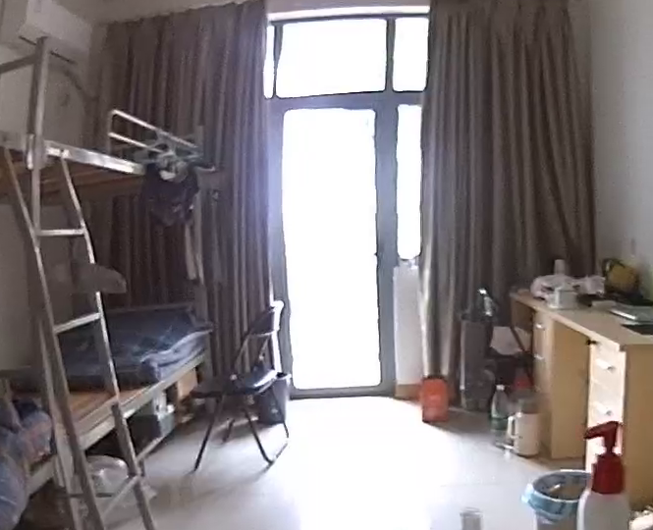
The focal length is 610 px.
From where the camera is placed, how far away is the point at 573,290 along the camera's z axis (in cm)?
284.2

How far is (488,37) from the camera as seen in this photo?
3.753 m

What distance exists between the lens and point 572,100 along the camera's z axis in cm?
369.1

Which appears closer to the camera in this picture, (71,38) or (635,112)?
(635,112)

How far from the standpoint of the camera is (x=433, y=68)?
378.8cm

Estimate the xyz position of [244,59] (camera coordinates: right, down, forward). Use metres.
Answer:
(-0.609, -1.386, 3.920)

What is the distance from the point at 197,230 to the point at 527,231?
205.9cm

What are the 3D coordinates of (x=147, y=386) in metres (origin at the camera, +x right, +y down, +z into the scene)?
(-0.930, 0.562, 2.966)

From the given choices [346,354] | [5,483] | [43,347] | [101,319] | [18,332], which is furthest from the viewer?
[346,354]

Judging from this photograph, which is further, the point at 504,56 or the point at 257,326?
the point at 504,56

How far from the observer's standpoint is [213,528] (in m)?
2.235

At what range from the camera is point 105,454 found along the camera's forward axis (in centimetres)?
262.8

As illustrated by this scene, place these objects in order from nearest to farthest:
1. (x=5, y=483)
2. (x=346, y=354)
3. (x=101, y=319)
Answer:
(x=5, y=483) → (x=101, y=319) → (x=346, y=354)

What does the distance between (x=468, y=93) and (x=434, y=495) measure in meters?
2.545

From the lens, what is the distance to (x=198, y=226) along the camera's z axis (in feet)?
11.969

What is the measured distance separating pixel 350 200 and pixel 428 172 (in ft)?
1.884

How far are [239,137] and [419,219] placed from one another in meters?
1.307

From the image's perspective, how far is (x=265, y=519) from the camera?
90.47 inches

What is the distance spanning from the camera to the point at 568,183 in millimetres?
3699

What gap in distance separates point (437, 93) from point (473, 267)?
1166mm

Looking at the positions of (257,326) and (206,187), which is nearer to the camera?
(257,326)

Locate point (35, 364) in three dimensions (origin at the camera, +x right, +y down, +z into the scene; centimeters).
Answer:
(-102.8, 27.5, 192.0)

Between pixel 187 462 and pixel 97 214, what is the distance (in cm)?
193.9
